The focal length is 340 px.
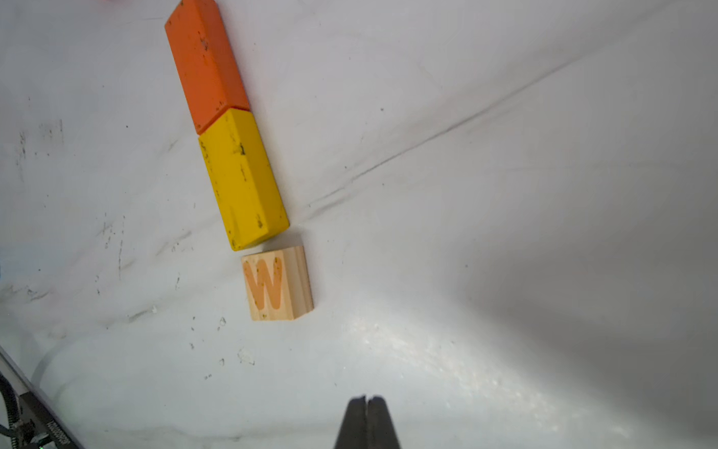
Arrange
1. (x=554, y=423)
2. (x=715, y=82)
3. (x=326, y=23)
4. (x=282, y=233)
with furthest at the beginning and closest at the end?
(x=282, y=233)
(x=326, y=23)
(x=554, y=423)
(x=715, y=82)

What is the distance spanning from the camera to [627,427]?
103mm

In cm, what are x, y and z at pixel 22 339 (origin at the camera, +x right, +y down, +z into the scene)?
(-39.7, 12.7, 41.0)

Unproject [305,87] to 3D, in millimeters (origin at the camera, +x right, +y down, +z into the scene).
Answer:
(-24, -58, 156)

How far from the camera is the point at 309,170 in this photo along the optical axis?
158 mm

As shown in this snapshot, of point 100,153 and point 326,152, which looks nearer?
point 326,152

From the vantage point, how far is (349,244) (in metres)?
0.151

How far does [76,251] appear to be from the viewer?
0.305m

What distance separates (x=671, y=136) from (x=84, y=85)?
0.354 metres

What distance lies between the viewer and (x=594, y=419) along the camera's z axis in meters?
0.108

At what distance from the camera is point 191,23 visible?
169 millimetres

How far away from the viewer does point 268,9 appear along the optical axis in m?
0.163

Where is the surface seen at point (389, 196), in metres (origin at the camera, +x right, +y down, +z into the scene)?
(0.012, -0.011, 0.138)

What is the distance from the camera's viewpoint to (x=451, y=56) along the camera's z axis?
121mm

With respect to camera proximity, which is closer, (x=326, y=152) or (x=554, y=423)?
(x=554, y=423)

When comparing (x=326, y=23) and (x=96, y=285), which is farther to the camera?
(x=96, y=285)

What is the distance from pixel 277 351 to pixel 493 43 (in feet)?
0.532

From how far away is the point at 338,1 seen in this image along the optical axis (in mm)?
143

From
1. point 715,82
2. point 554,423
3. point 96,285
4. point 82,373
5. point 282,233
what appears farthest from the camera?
point 82,373

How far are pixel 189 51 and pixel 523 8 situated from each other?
5.96 inches

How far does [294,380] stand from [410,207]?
105 mm

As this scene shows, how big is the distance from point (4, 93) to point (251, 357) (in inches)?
16.06
